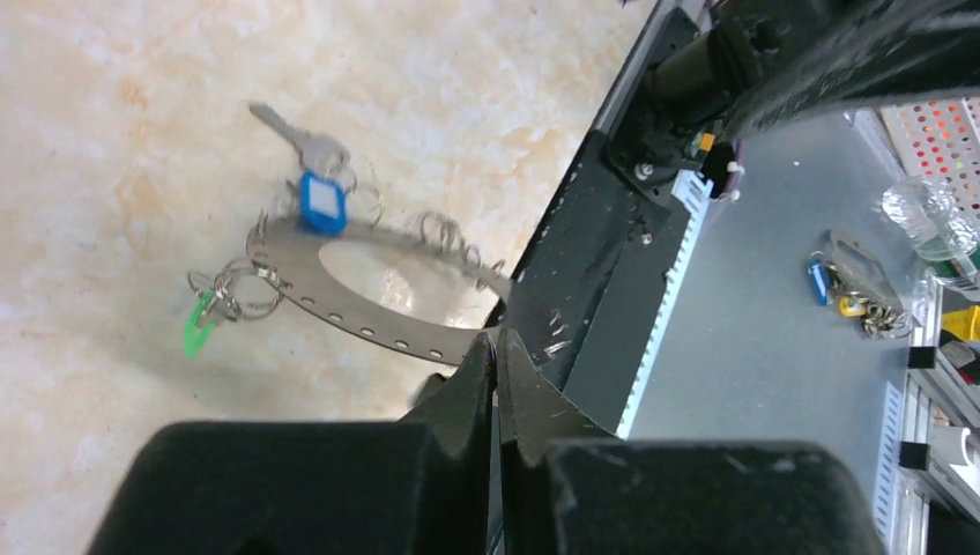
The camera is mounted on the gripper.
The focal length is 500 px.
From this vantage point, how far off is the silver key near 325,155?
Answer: The distance from the camera to the silver key near 325,155 is 26.6 centimetres.
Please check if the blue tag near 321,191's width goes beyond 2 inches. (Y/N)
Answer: N.
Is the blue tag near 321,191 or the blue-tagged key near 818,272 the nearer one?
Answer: Between the blue tag near 321,191 and the blue-tagged key near 818,272, the one more in the foreground is the blue tag.
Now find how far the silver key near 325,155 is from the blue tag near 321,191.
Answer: Going straight from the blue tag near 321,191 to the silver key near 325,155 covers 2.8 centimetres.
